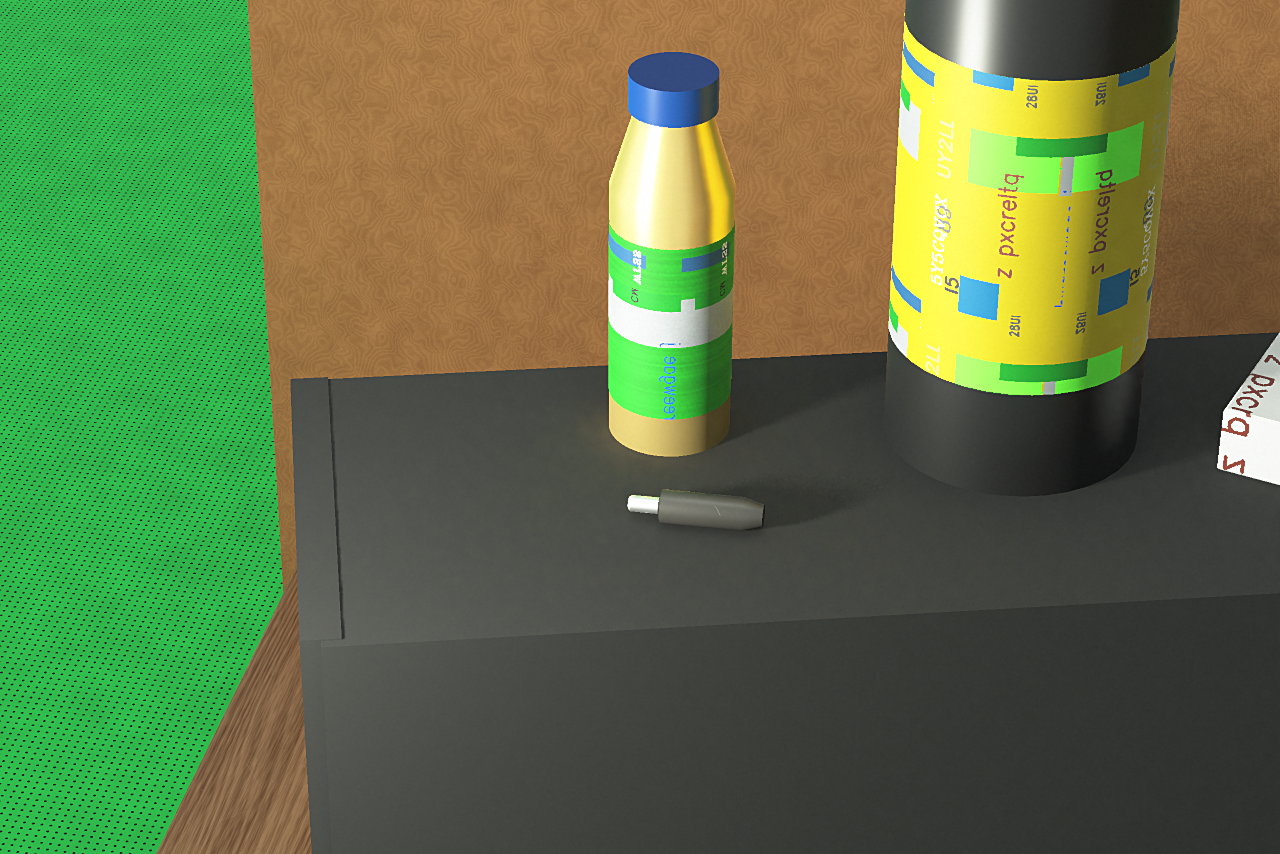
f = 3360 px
### Along the viewing direction, how far away is the bottle at (671, 262)? I need it in millimetres. Roughly is fine. Number only.
1112

### Find the distance between the plug at (701, 509) and the camera. I need it in millimetres. Roughly is fine. Number only.
1108

### How far away from the viewer does the point at (693, 234) sit? I need it in millimetres. Roughly is fine. Number only.
1108

### Which is farther from the spot the photo was taken from, the point at (263, 645) or the point at (705, 327)?
point at (263, 645)

### How much distance separates the camera from the point at (1266, 618)? I need it in millimetres. Roughly is fine. Number only.
1090

### Can you tell me which is farther away, the point at (461, 139) or the point at (1009, 455)?
point at (461, 139)

### Looking at this photo, what's the depth of the point at (1186, 656)? I need it in millimetres. Roughly is fine. Number only.
1094

### Please give distance of the plug at (701, 509) from the point at (461, 139). I need it in millimetres. Roughly is fine. Number only.
883

